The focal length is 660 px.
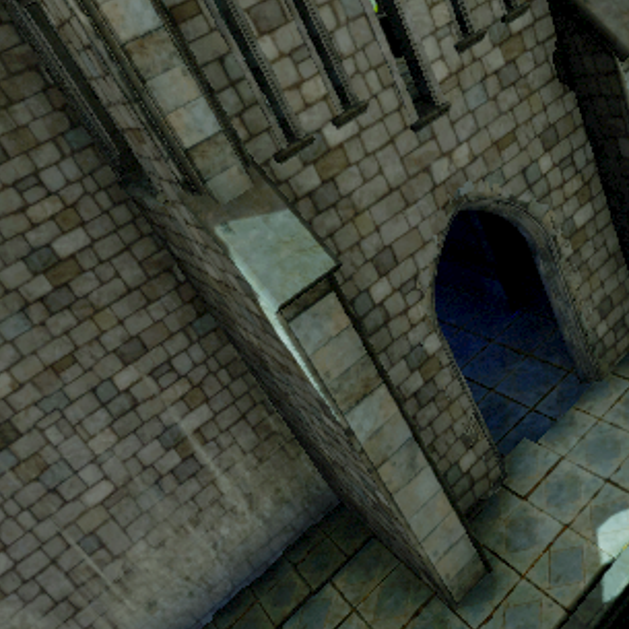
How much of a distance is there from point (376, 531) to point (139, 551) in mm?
4025

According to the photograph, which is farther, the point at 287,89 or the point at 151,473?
the point at 151,473

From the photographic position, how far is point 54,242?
10902mm

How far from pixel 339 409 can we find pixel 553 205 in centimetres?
545

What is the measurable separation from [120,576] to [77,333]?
13.8ft

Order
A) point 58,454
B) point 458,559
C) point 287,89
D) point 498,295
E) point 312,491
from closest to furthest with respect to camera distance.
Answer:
point 287,89
point 458,559
point 58,454
point 312,491
point 498,295

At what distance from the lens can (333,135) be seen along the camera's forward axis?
8.79 metres

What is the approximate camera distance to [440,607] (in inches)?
418

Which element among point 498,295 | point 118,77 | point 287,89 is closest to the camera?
point 118,77

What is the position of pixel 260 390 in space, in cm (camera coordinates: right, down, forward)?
(-88, 135, 1257)

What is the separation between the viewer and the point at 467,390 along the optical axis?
1113 cm

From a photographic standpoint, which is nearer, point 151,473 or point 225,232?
point 225,232

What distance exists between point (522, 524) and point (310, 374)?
5215 millimetres

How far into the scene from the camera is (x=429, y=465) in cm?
950

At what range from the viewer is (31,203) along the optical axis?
10.6 metres

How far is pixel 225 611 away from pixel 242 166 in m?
8.63

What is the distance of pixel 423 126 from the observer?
9.36 m

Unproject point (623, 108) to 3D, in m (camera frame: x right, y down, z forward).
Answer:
(5.05, -3.36, 9.88)

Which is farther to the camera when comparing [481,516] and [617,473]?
[481,516]

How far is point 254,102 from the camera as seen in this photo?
823cm

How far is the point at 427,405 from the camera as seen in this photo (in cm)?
1064

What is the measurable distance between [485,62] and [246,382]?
6.94 metres

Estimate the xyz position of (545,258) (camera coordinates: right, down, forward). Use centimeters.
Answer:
(419, -100, 1134)
